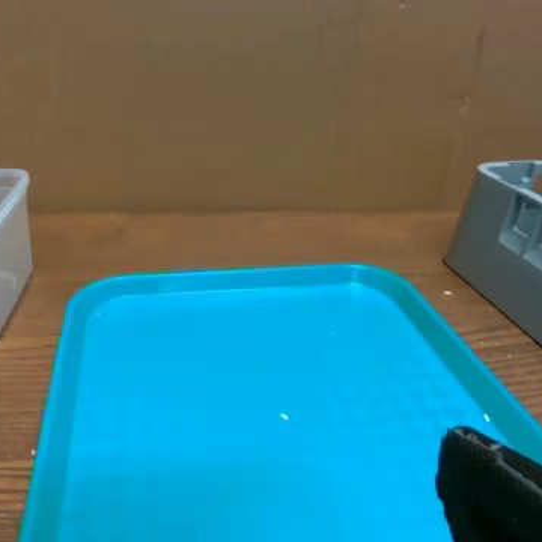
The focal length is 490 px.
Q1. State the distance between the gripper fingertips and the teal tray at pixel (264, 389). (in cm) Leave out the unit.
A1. 25.7

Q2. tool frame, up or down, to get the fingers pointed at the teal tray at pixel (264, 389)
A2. down

